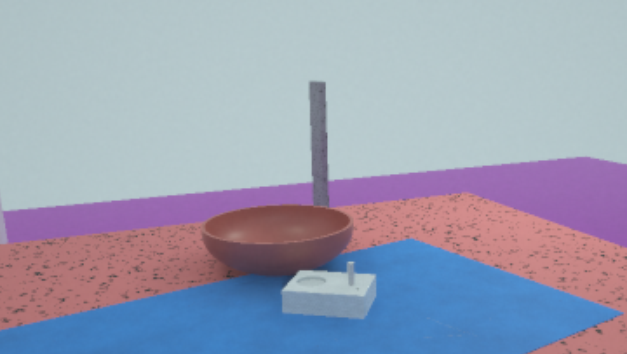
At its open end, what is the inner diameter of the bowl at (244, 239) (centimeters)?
17.1 cm
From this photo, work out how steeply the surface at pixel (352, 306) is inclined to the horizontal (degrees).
90 deg
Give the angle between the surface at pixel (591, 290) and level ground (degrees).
0 deg
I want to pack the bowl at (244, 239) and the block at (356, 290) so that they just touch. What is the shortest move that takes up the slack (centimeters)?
1.4 cm
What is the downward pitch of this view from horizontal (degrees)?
11 deg
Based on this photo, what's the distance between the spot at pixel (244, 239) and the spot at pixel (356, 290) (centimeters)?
24.8 cm
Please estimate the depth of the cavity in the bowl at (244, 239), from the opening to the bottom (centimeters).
4.5 cm
